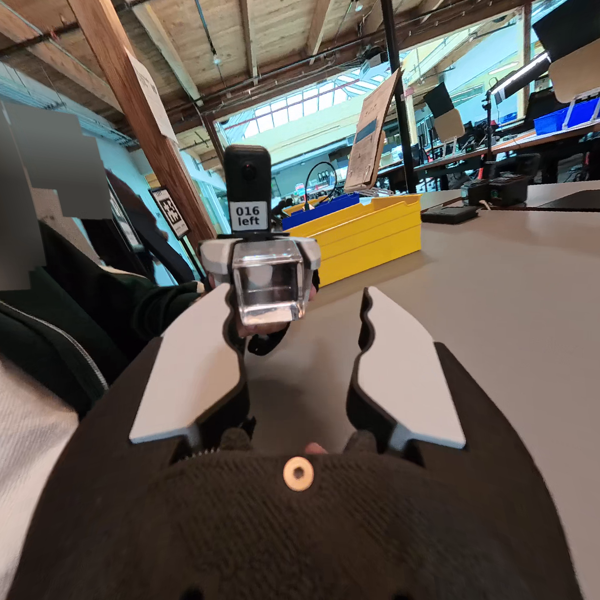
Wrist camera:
How much more distant from the viewpoint is the spot at pixel <16, 306> than the spot at pixel <98, 413>? (in mm) Reply in plain English. Around 170 millimeters deeper.
What's the distance to the spot at pixel <235, 16> from the camera position? (in mm) Reply in plain English. It's 3603 millimeters away.
Say whether the spot at pixel <517, 418> is located less than 80 millimeters from the camera that shot this. No
Which one is deeper in the image, the spot at pixel <581, 555> or the spot at pixel <88, 374>? Reply in plain English. The spot at pixel <88, 374> lies farther out.
Distance of the spot at pixel <427, 286> from the lens? (in mm) Reply in plain English. It's roughly 361 millimeters from the lens.
